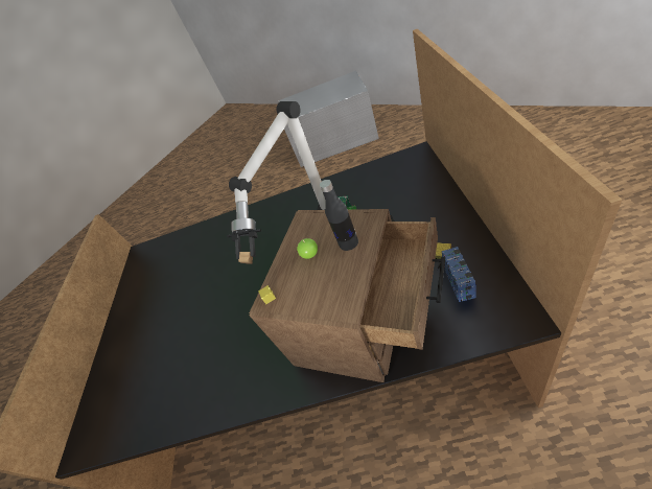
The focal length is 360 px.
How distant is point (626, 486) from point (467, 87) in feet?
4.884

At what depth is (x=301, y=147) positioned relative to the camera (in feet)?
4.390

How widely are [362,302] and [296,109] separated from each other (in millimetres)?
722

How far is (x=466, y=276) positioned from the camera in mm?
1161

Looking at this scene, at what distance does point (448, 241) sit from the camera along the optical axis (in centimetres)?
138.9

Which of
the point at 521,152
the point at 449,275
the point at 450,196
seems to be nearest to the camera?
the point at 521,152

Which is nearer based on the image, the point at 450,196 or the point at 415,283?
the point at 415,283

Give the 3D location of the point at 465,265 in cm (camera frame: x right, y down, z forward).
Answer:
(46.4, 7.1, 118.7)

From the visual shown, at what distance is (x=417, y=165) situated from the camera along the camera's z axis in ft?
5.726

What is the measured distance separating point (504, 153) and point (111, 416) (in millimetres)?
1618

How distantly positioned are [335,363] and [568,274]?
0.678 meters

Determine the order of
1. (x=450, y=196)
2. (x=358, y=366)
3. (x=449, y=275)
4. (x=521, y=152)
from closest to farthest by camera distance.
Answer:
1. (x=521, y=152)
2. (x=358, y=366)
3. (x=449, y=275)
4. (x=450, y=196)

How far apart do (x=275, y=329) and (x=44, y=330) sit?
1003mm

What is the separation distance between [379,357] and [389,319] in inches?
4.94

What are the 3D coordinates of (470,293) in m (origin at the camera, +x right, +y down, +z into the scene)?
(0.478, 0.160, 1.180)

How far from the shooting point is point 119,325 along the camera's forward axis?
1646 mm

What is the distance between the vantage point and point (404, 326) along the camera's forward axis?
955 mm

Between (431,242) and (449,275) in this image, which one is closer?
(431,242)

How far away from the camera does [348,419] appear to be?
1696 mm

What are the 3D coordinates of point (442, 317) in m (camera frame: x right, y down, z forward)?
(0.391, 0.242, 1.195)

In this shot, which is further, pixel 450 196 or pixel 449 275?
pixel 450 196

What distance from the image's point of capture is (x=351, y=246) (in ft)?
3.404

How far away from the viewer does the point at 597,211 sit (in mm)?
717
